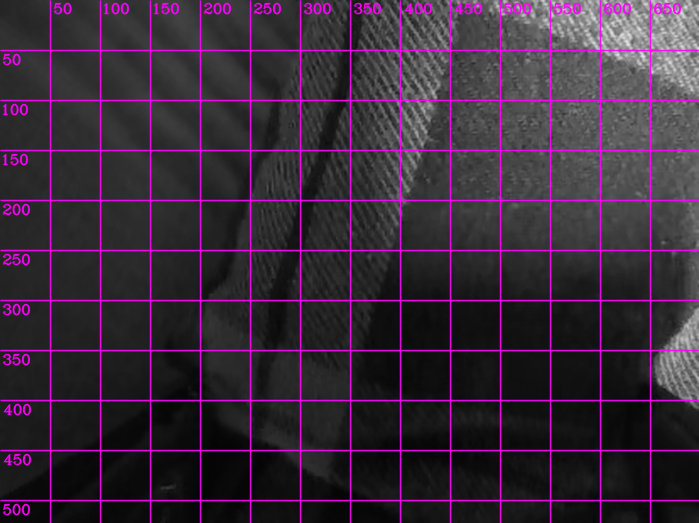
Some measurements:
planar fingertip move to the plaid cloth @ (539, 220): Right 20 mm, up 38 mm.
